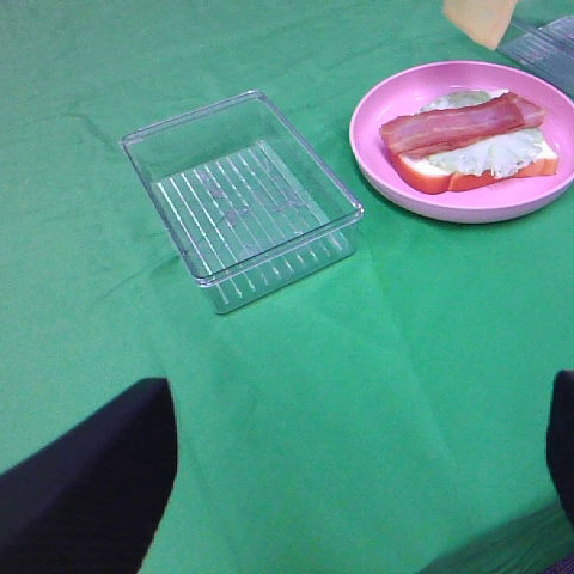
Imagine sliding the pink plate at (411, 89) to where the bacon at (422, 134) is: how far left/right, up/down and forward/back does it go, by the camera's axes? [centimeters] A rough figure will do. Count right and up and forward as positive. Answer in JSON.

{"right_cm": 0, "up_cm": -6, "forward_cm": -7}

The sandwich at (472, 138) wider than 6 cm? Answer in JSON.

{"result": true}

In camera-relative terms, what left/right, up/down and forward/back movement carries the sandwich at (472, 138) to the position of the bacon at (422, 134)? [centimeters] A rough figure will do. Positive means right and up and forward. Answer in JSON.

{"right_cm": -4, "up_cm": 0, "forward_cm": 0}

